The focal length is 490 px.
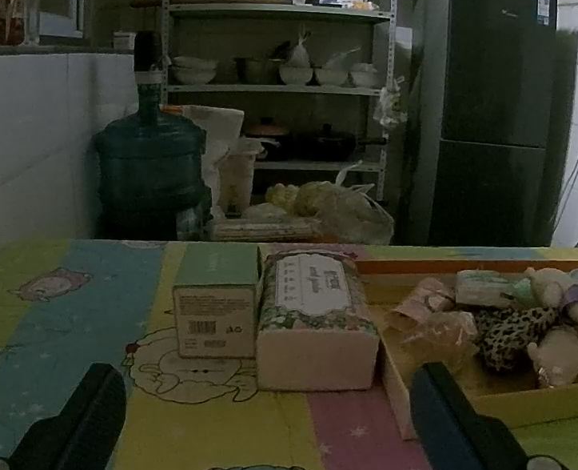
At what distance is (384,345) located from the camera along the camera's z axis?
34.7 centimetres

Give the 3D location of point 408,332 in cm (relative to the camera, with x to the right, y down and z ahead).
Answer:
(10.3, 8.3, 40.7)

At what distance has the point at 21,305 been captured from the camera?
441 mm

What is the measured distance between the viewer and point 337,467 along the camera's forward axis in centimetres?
27.5

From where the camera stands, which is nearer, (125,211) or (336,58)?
(125,211)

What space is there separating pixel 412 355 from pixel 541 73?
1.998 meters

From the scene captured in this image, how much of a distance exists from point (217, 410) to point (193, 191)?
35.49 inches

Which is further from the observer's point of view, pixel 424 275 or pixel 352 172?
pixel 352 172

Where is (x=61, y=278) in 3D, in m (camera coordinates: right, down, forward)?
(-0.252, 0.048, 0.503)

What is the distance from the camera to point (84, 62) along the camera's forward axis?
980 millimetres

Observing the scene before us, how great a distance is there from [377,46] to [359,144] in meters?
0.475

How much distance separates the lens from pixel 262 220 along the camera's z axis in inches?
55.91

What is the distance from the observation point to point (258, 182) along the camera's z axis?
83.68 inches

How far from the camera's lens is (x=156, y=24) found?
1894mm

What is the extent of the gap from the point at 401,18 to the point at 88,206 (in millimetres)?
1876

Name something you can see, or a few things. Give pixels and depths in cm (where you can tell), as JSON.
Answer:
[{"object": "dark fridge", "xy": [484, 130], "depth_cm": 197.9}, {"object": "water jug", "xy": [148, 170]}, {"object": "small green box", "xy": [216, 310], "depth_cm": 36.5}, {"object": "shelf rack", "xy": [276, 66], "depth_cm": 209.3}, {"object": "floral tissue pack", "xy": [316, 322], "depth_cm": 33.3}]

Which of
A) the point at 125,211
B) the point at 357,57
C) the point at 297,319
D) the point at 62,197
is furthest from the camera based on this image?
the point at 357,57

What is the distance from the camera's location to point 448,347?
358mm
